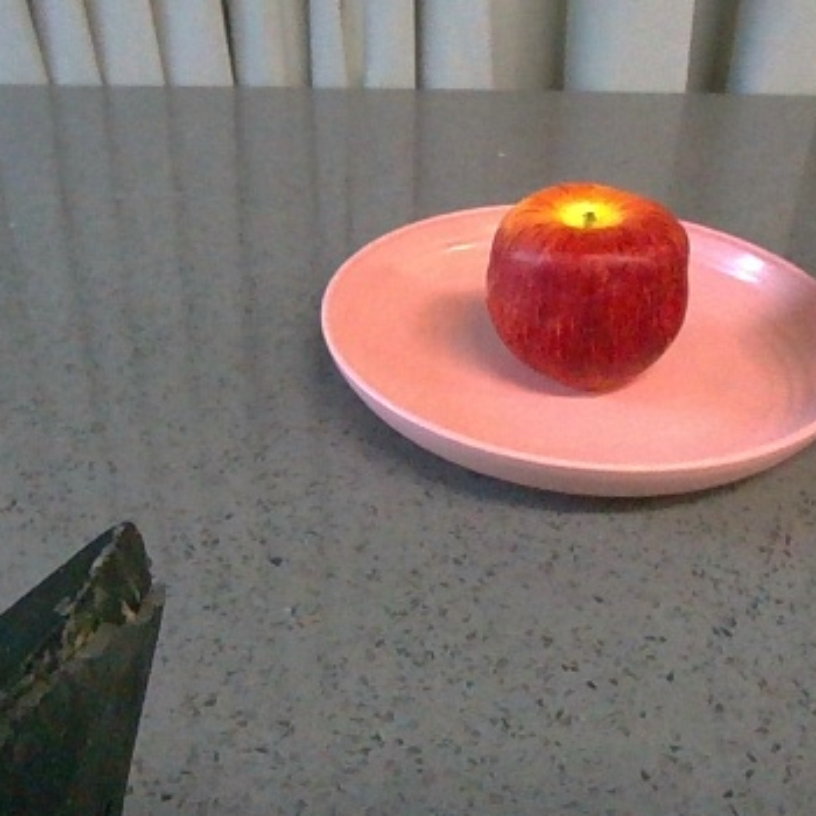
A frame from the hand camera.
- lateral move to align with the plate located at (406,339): 0.8 inches to the left
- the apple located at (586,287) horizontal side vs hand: right
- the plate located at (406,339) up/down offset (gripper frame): 4.4 inches down
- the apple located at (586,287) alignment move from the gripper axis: 1.5 inches to the right, 2.7 inches down
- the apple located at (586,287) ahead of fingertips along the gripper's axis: 7.6 inches
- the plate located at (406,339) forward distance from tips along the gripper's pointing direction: 9.3 inches
